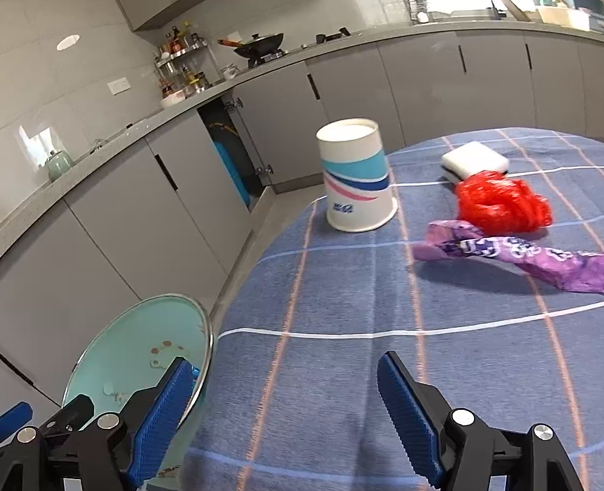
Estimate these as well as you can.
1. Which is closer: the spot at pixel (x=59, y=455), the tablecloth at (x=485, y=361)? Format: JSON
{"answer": "spot at pixel (x=59, y=455)"}
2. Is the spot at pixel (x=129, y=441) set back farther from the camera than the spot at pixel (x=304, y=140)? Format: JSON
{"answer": false}
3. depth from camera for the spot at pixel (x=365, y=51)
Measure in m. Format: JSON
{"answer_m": 1.303}
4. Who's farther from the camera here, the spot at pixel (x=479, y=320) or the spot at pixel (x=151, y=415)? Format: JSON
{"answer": "spot at pixel (x=479, y=320)"}
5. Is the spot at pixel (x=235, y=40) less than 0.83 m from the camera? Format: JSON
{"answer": false}
